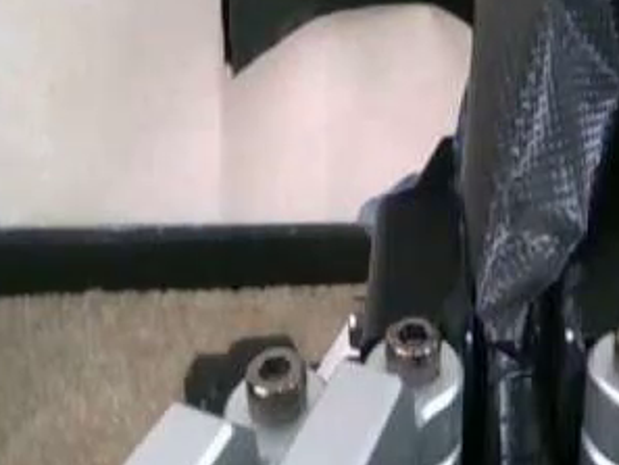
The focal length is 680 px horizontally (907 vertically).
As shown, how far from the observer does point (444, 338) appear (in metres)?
0.09

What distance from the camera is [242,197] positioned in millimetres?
554

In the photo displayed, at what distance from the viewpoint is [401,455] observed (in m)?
0.08

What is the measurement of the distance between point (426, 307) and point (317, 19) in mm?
401

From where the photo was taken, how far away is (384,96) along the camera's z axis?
0.52m

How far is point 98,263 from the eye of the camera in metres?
0.56

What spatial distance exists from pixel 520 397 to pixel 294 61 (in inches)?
16.43

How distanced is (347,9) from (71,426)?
29.2cm

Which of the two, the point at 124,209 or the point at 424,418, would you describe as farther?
the point at 124,209

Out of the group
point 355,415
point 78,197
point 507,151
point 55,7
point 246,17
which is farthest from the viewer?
point 78,197

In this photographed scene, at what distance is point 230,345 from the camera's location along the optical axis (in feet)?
1.85

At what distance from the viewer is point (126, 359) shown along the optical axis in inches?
21.42

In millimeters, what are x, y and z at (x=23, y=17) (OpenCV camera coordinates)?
(-171, -99, 442)

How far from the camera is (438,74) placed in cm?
51.7

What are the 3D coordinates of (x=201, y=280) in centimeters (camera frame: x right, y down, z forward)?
(-8.5, 2.9, 58.2)

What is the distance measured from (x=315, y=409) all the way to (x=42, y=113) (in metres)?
0.45

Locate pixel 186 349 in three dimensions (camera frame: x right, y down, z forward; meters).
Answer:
(-0.092, 0.068, 0.557)

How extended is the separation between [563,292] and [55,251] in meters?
0.50

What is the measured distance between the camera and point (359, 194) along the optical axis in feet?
1.88

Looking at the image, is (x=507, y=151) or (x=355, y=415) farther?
(x=507, y=151)

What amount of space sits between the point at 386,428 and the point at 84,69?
1.420 feet

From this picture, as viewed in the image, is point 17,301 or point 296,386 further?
point 17,301

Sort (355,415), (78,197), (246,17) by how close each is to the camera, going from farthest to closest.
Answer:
(78,197)
(246,17)
(355,415)
